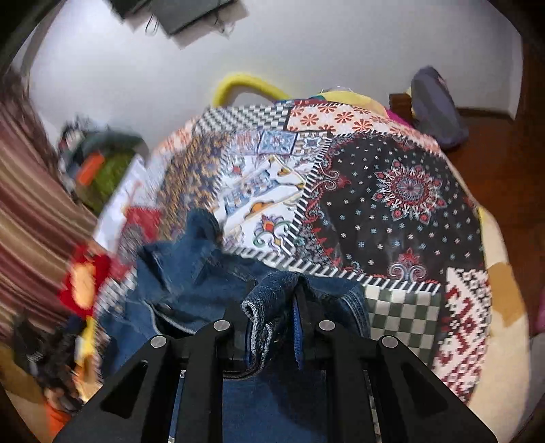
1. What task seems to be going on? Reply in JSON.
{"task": "handling or folding a dark blue denim garment"}
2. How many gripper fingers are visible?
There are two gripper fingers.
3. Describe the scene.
A black gripper is pinching a piece of dark blue denim clothing that lies on a patchwork-patterned cover. Around it are a striped cloth on the left, a pale surface behind, and a dark grey object at the upper right.
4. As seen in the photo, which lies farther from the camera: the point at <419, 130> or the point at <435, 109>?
point at <419, 130>
